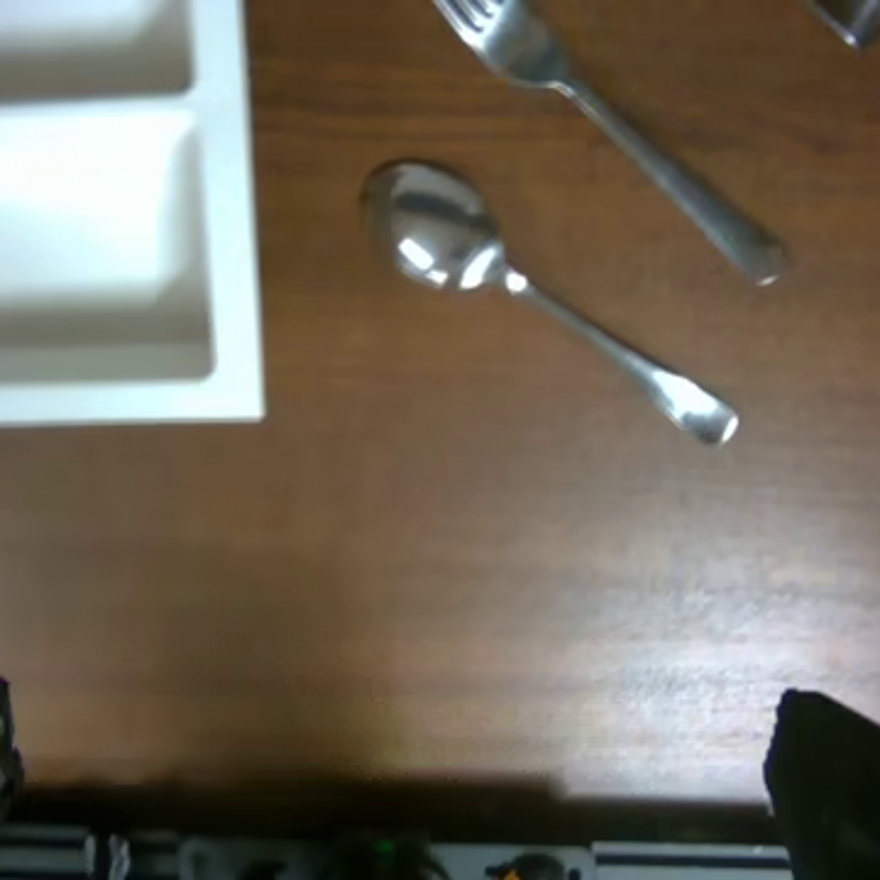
Prompt: In the camera view, does sliding the grey metal handle @ x=751, y=248 toward the spoon @ x=431, y=228 mean moving it right or left? Answer in JSON.
Response: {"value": "left"}

Prompt: If we want the grey metal handle @ x=751, y=248 and the metal utensil @ x=507, y=47 less likely to touch, which way should the grey metal handle @ x=751, y=248 be nudged sideways in the picture, left or right? Answer in JSON.
Response: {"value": "right"}

Prompt: In top-left-origin pixel coordinates, would checking whether the y of the grey metal handle @ x=751, y=248 exceeds the y of the metal utensil @ x=507, y=47 return true? Answer in JSON.
Response: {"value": "yes"}

